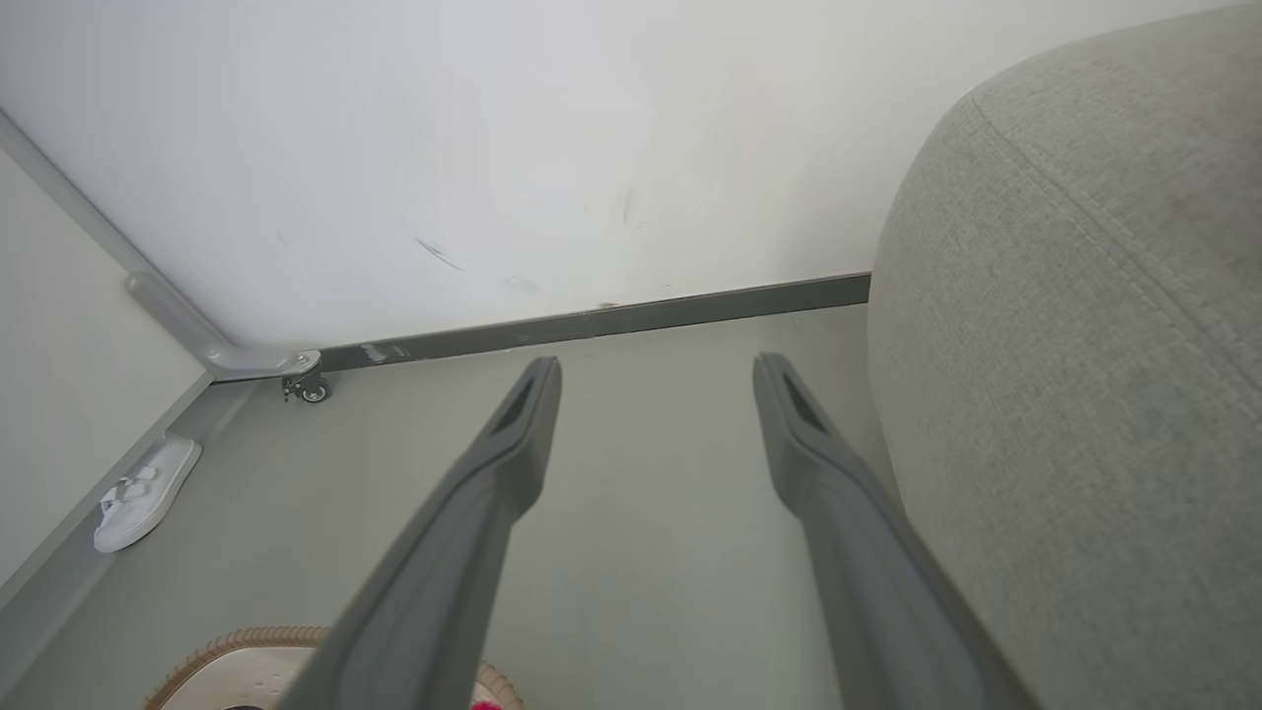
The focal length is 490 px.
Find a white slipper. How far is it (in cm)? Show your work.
Pixel: (145, 494)
Endpoints: (125, 476), (166, 513)
Size in pixels = √((166 − 125)² + (513 − 476)²) = 55 px
True size ≈ 7.3 cm
Distance from the camera = focal length × true size ÷ size in pixels = 490 × 7.3 ÷ 55 = 65.0 cm
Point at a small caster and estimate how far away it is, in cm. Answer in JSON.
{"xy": [311, 388], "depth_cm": 73.1}
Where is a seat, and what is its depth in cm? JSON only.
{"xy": [1084, 346], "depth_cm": 14.6}
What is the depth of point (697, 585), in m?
0.416
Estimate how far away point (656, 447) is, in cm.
52.9
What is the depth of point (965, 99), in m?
0.250
